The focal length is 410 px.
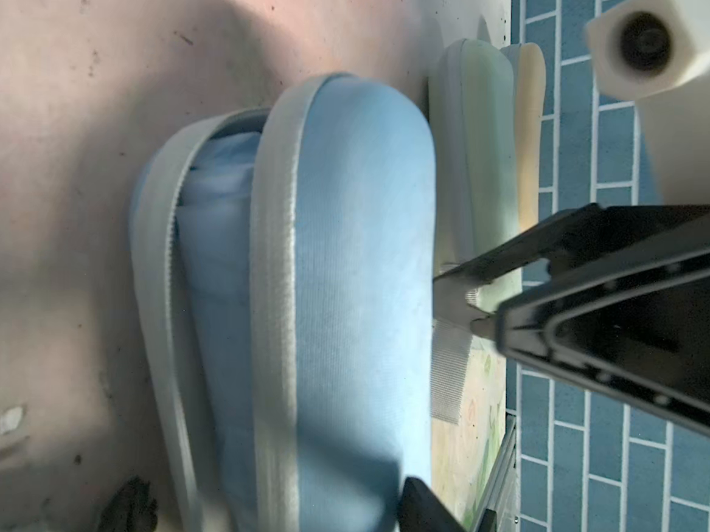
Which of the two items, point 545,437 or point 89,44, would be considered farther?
point 545,437

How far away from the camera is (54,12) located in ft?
0.221

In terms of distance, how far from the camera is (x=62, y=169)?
0.230 feet

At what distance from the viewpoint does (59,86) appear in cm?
6.9

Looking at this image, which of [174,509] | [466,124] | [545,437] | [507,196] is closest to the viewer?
[174,509]

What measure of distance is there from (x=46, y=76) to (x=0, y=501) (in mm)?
74

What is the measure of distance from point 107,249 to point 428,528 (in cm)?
8.2

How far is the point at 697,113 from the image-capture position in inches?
5.97

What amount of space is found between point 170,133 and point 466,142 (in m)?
0.187

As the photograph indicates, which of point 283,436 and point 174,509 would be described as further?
point 174,509

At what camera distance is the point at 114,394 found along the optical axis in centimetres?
8.3

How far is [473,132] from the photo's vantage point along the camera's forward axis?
0.799 feet

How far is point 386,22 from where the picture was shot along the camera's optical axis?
0.669 ft

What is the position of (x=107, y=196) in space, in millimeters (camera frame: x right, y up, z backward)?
(-53, 14, -79)

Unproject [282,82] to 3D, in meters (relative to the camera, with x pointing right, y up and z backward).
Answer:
(-0.025, 0.056, -0.132)

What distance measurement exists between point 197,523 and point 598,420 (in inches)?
27.05

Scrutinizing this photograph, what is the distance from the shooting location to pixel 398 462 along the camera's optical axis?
9.6 centimetres

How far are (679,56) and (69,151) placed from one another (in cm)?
17.0

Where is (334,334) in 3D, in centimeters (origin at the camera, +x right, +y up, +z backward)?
(-0.5, -1.2, -7.9)

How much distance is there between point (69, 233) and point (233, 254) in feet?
0.111

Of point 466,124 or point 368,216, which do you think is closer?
point 368,216

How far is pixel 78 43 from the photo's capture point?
0.235 feet

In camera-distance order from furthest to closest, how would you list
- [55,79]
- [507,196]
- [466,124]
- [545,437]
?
1. [545,437]
2. [507,196]
3. [466,124]
4. [55,79]
